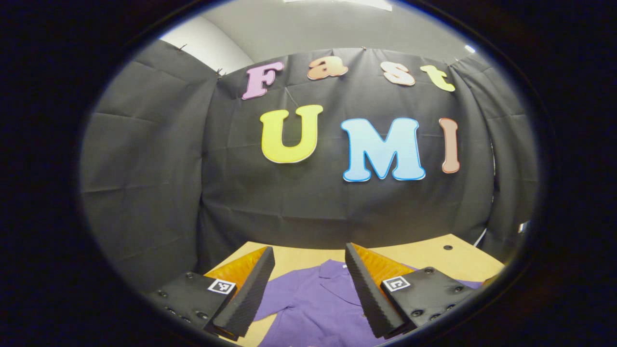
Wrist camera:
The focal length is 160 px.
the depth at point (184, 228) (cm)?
71.2

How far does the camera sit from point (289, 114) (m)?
0.786

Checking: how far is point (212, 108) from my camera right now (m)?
0.943

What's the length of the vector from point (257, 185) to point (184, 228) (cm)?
63.9

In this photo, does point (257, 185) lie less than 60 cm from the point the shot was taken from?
no

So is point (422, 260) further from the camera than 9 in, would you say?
yes

